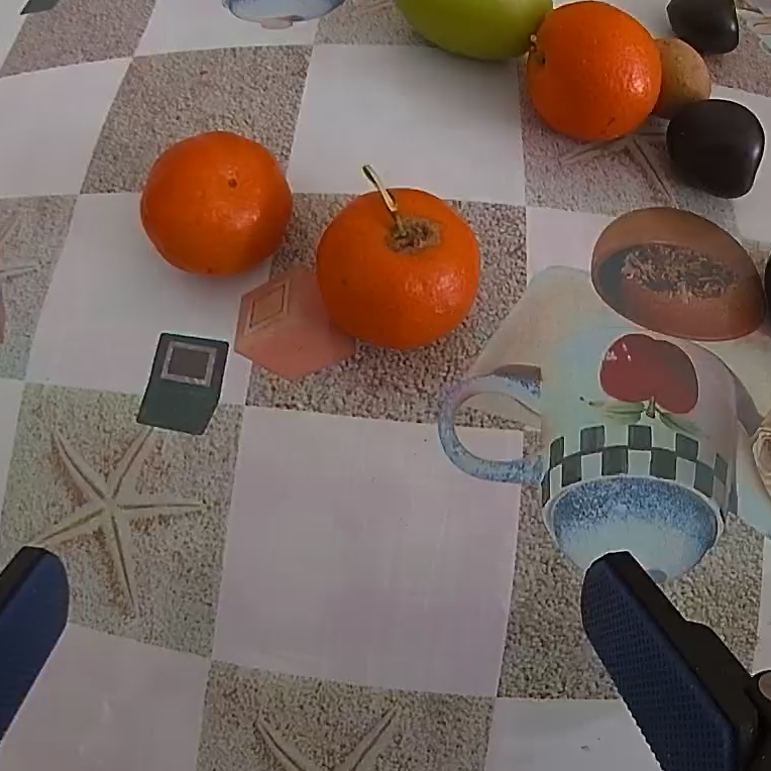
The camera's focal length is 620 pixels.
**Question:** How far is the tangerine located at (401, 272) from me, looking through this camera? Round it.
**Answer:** The depth is 12 cm.

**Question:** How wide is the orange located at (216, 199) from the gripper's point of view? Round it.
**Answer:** Looks like 4 cm.

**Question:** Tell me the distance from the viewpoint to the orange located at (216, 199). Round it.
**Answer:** The camera is 14 cm from the orange located at (216, 199).

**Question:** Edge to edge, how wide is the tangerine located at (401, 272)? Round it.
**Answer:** Around 3 cm, I'd say.

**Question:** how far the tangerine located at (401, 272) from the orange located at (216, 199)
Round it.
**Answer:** The distance is about 5 cm.

